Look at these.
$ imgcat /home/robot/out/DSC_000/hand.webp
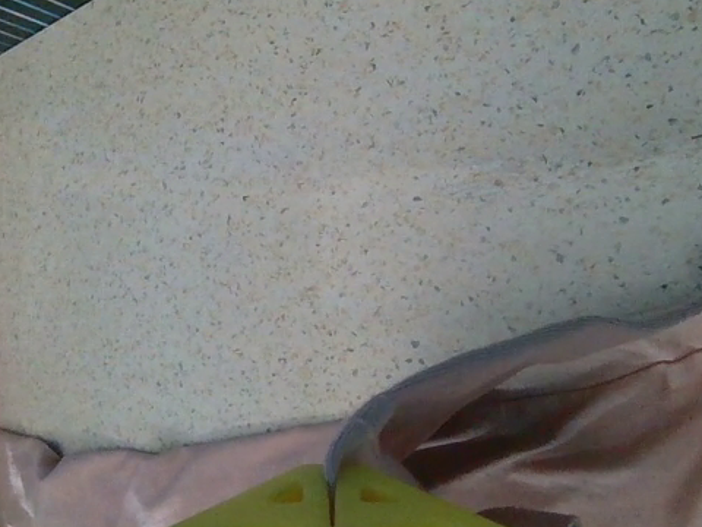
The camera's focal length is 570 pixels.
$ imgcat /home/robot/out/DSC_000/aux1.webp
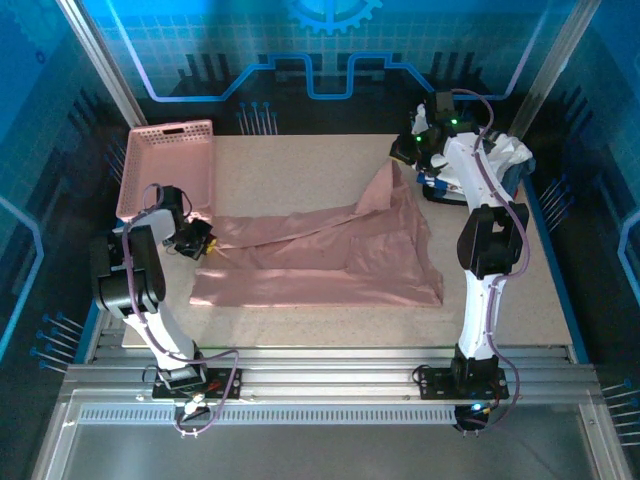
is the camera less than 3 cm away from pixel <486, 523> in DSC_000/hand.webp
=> no
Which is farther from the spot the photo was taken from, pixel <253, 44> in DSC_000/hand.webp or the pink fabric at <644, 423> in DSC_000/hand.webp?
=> pixel <253, 44> in DSC_000/hand.webp
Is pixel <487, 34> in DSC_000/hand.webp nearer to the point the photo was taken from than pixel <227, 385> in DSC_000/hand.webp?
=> yes
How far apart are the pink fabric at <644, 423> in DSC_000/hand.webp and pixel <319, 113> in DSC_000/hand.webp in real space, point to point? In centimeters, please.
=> about 21.0 cm
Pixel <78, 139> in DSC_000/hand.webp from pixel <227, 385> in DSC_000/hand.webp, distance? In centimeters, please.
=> about 22.7 cm
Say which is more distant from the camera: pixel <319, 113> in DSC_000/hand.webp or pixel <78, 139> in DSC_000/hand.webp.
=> pixel <78, 139> in DSC_000/hand.webp
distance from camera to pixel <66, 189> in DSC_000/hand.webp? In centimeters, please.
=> about 43.3 cm
